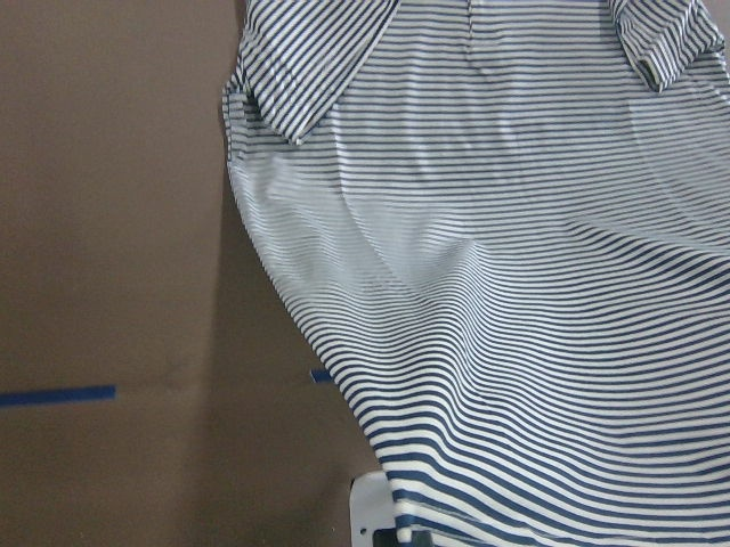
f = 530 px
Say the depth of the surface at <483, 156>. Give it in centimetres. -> 45.7 centimetres
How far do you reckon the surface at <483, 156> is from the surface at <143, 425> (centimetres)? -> 34.8 centimetres
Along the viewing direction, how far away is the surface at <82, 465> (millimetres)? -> 389 millimetres
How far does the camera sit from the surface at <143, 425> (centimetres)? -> 39.6 centimetres
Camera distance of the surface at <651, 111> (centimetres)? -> 49.2 centimetres
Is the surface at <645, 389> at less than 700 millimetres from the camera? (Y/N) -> Y
